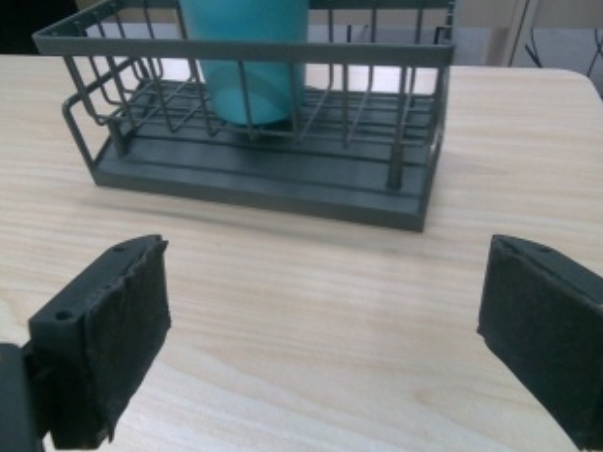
**Question:** Between pixel (313, 142) and the cup seen at (249, 20), what's the distance? [millimetres] Format: JSON
**Answer:** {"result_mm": 87}

**Question:** Ranking the cup seen at (249, 20) and pixel (539, 272) by distance from the camera, which comes out farther? Format: JSON
**Answer:** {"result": "cup seen at (249, 20)"}

**Question:** I'm trying to figure out how much farther back pixel (301, 115) is than pixel (266, 282). Any idea? [millimetres] Format: JSON
**Answer:** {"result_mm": 50}

**Question:** What's the distance from my viewpoint to pixel (582, 146)? [millimetres] Format: JSON
**Answer:** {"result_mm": 301}

